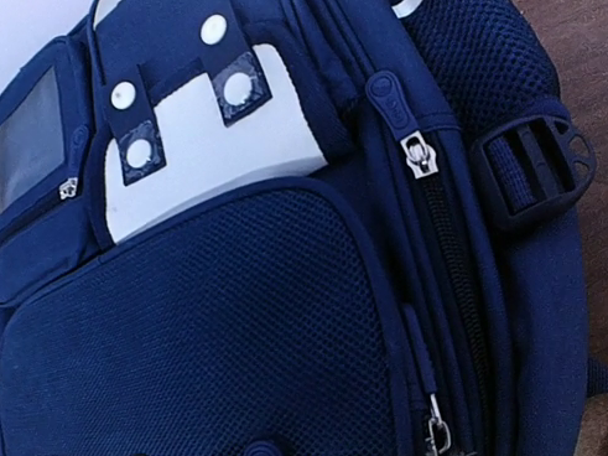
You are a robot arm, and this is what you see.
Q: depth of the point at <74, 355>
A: Roughly 16.4 centimetres from the viewpoint.
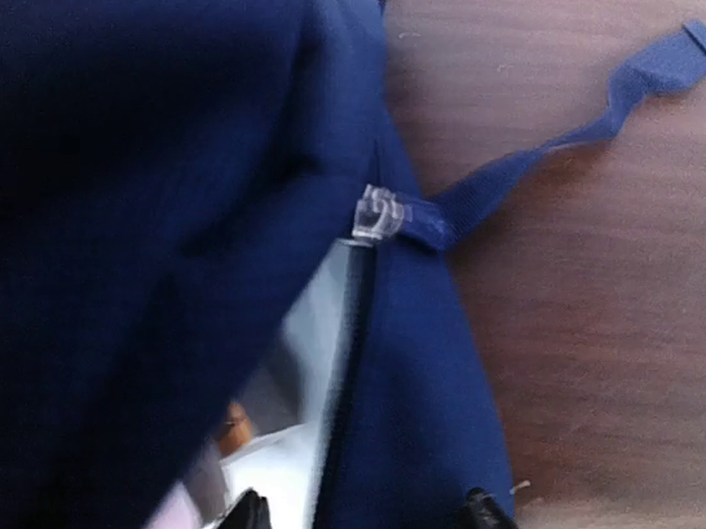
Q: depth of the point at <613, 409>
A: Roughly 12.7 centimetres from the viewpoint.
